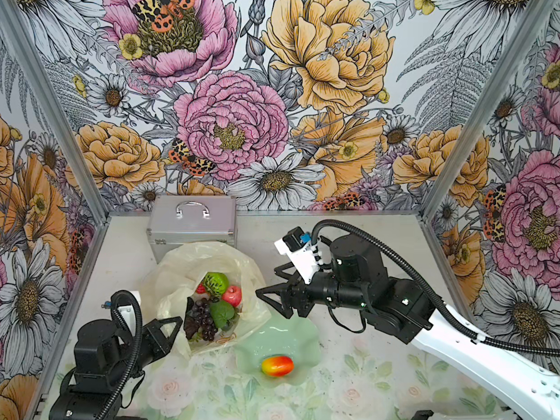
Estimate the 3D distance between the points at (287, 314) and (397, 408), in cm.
45.4
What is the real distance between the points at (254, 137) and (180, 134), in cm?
22.8
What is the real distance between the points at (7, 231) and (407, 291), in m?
0.859
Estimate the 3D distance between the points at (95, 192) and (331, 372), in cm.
95.1
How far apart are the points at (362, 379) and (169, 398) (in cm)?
48.6
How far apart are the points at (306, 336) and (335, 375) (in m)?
0.120
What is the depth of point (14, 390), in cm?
81.2
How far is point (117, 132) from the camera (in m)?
1.041
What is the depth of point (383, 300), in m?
0.507
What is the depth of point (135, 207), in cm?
128.0
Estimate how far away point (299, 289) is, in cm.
57.2
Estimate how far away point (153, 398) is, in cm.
83.3
